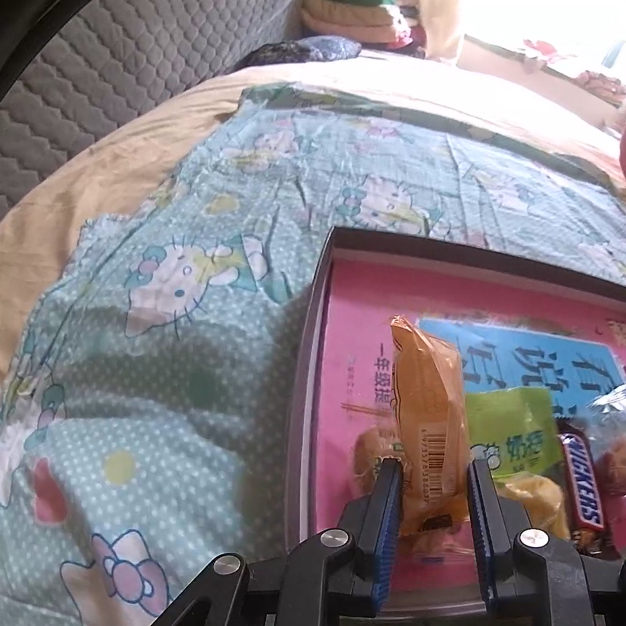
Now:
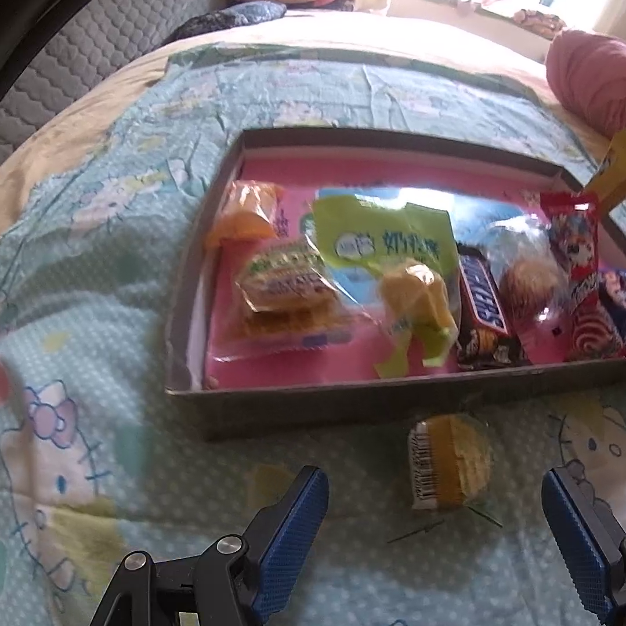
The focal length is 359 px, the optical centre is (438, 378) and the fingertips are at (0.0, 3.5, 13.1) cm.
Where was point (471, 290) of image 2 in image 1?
[577, 486]
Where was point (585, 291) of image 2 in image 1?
out of view
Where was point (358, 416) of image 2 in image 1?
[471, 616]
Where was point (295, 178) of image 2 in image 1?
[390, 297]
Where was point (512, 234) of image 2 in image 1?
[615, 413]
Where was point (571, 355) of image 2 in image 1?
out of view
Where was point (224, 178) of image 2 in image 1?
[318, 292]
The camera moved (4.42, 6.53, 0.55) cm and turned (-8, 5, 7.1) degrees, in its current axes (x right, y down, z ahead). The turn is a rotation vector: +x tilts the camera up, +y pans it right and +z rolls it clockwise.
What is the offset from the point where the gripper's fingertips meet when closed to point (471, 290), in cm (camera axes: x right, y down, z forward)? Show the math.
Same point in image 1: (577, 486)
Lens distortion: large, but it has little effect on this depth
With the camera's turn undone = (577, 486) rotated by (8, -5, -7.1) degrees = (547, 416)
Parallax in y = 416 - 290 = 126 px
Pixels from centre = 416 - 378 = 38 px
Depth = (focal length × move down - pixels from centre × move ahead) / parallax = (359 × 6.53 - 38 × 0.55) / 126 = (2344.27 - 20.9) / 126 = 2323.37 / 126 = 18.4 cm
Right of the camera = (x - centre x) × depth / focal length = (471 - 438) × 18.4 / 359 = 1.7 cm
Down from the camera = (y - centre y) × depth / focal length = (290 - 378) × 18.4 / 359 = -4.5 cm
Offset = (right, down, depth) - fingertips = (1.7, -4.5, 18.4) - (0.0, 3.5, 13.1) = (1.7, -8.0, 5.3) cm
Between the fingers? no
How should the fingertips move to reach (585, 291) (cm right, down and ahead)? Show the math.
Same point in image 1: out of view, so can't triangulate
Estimated depth ≈ 18.1 cm
Right of the camera ≈ 8.0 cm
Down from the camera ≈ -4.8 cm
Offset = (right, down, depth) - fingertips = (8.0, -4.8, 18.1) - (0.0, 3.5, 13.1) = (8.0, -8.3, 5.0) cm
Between the fingers? no
